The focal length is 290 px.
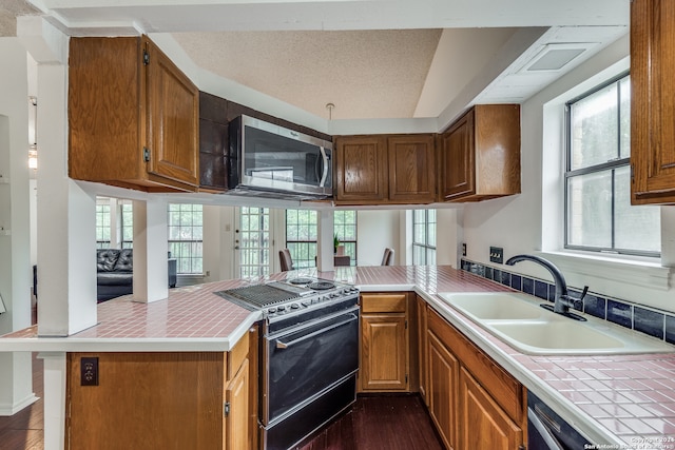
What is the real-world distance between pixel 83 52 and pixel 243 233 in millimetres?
4705

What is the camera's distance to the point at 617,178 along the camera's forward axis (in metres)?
1.36

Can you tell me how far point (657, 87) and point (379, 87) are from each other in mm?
3078

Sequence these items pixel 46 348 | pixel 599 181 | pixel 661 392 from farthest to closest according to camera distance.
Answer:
pixel 599 181 > pixel 46 348 > pixel 661 392

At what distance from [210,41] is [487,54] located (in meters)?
2.35

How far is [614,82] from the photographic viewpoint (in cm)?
135

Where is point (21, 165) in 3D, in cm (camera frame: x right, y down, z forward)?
(-229, -43, 210)

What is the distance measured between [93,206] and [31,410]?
1.96 meters

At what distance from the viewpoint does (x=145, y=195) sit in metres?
1.61

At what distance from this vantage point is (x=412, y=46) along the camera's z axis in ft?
9.21

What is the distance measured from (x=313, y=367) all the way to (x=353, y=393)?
0.54 metres

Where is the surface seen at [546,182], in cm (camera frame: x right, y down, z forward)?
(123, -25, 170)

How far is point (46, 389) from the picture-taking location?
116cm

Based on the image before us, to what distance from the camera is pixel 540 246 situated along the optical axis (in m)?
1.73

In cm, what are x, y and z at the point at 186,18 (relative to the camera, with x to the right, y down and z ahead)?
(-57, -78, 109)

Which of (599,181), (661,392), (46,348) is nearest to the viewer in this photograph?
(661,392)

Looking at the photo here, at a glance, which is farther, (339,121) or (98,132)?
(339,121)

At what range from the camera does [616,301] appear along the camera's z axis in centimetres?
124

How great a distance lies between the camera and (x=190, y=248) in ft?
19.5

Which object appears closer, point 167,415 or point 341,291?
point 167,415

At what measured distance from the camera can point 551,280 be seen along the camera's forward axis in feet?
5.28

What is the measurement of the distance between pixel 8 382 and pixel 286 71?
11.4 ft

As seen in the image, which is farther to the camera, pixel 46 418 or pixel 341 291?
pixel 341 291
